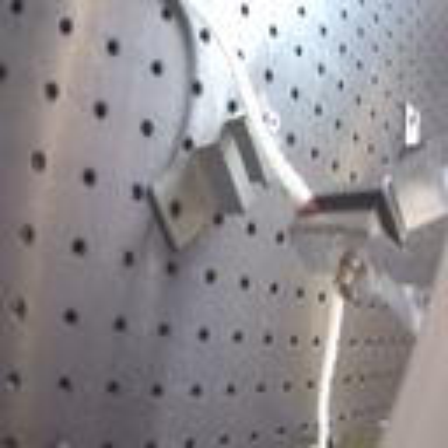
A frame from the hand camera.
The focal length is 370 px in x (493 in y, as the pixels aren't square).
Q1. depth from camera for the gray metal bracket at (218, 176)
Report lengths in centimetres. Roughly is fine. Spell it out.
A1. Eighteen centimetres

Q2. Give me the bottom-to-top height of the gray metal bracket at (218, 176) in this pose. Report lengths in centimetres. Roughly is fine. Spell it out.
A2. Three centimetres

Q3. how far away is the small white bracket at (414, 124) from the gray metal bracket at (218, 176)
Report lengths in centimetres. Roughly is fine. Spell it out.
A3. Twenty-seven centimetres

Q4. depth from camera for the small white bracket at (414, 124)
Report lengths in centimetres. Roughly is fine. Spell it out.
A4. Thirty-five centimetres

